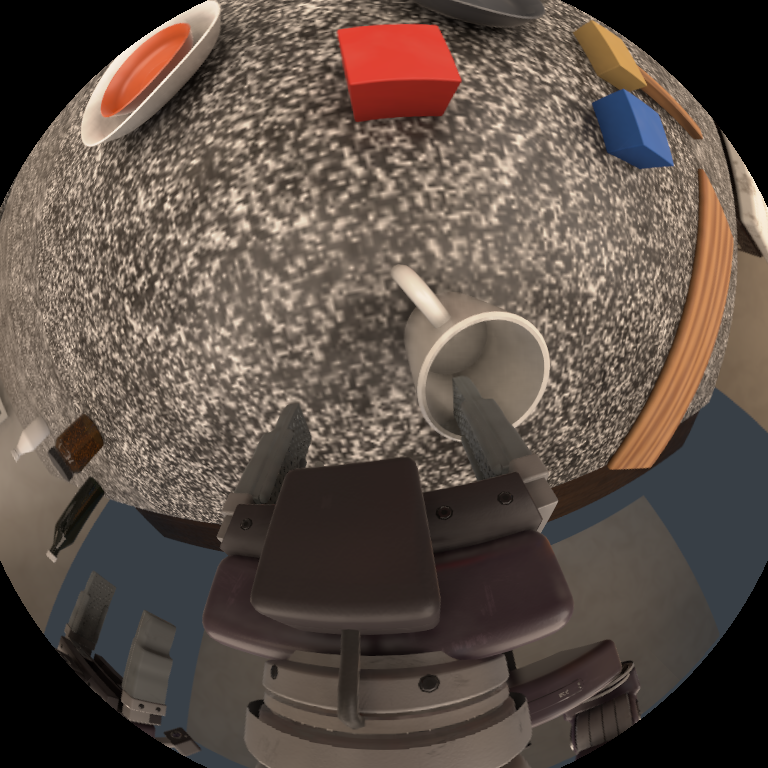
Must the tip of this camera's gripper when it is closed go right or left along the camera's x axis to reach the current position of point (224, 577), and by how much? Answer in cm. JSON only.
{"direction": "left", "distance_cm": 4.0}

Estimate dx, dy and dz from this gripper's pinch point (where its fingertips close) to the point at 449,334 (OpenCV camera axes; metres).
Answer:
(0.034, -0.039, -0.043)

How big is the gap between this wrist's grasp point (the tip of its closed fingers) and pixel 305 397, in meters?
0.10

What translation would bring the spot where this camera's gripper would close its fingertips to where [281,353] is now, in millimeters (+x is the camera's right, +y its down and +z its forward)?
(-86, -43, 54)

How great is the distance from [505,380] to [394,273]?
0.11 metres

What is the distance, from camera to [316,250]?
0.567 feet

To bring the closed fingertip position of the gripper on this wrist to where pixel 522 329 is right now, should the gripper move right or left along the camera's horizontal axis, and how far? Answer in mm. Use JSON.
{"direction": "right", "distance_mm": 81}

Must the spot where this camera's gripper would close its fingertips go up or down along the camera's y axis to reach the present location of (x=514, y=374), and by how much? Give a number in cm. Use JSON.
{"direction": "up", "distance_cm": 2.3}

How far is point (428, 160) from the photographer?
14.0cm

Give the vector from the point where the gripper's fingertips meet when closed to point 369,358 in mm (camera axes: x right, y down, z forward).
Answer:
(-8, -38, 59)

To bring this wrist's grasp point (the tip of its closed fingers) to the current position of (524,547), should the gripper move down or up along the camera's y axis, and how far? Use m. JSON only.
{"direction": "down", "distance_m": 0.023}

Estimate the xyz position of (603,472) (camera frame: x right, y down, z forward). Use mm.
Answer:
(2232, 900, 1799)

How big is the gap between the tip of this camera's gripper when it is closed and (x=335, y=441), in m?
0.12

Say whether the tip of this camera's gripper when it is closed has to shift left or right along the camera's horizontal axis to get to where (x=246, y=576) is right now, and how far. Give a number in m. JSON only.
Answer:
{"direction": "left", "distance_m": 0.033}

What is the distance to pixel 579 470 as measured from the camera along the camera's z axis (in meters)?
0.31

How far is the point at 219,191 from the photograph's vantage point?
0.454ft

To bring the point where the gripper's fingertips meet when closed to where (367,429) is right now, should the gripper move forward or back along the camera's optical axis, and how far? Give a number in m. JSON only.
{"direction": "forward", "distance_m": 0.094}

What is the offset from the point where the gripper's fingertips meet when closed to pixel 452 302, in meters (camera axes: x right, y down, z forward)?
(0.046, -0.066, -0.011)

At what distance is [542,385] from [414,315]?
0.333ft

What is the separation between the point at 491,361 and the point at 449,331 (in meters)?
0.10
